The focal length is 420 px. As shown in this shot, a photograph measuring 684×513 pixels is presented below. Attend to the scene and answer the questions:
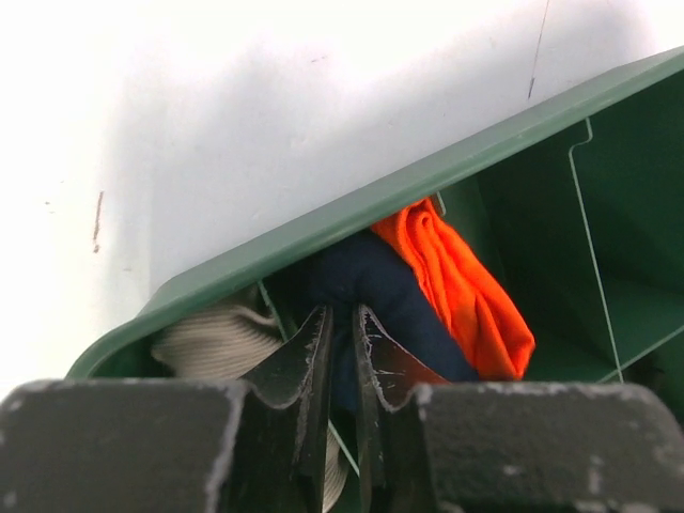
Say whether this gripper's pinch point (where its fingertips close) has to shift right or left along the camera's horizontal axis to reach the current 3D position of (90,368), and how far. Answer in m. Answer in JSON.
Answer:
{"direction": "left", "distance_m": 0.061}

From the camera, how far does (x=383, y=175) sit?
202mm

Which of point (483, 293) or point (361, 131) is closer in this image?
point (483, 293)

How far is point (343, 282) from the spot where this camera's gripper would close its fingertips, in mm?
15

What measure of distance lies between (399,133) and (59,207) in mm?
150

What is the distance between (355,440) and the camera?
6.07 inches

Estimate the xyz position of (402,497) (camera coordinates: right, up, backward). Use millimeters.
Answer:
(7, -30, -51)

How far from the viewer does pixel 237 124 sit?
7.04 inches

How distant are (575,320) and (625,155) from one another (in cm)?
8.4

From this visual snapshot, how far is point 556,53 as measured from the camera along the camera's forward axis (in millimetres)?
216

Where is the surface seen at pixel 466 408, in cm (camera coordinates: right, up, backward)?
(1.0, -1.2, -3.3)

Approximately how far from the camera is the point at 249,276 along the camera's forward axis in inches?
4.27

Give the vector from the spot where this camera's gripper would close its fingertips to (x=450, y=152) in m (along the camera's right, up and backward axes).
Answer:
(0.045, 0.059, -0.018)

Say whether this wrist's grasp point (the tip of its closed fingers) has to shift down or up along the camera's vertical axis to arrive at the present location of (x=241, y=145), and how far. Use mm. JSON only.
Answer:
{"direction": "up", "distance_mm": 65}

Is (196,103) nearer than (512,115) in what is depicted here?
Yes

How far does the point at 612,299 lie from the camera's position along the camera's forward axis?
21.6 centimetres

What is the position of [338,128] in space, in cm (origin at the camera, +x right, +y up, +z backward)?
(-0.3, 5.8, -19.1)

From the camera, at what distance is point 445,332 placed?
137mm

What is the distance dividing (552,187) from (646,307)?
88 mm

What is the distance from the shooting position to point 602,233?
233 millimetres

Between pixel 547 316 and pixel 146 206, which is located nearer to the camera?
pixel 146 206

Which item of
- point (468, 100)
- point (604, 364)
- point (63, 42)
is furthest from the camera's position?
point (468, 100)

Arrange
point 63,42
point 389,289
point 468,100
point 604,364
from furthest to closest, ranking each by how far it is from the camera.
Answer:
point 468,100 > point 604,364 > point 63,42 > point 389,289

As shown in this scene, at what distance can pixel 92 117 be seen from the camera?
0.163 meters

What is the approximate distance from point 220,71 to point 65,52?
0.056m

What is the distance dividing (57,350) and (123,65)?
4.78 inches

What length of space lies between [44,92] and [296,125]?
97 millimetres
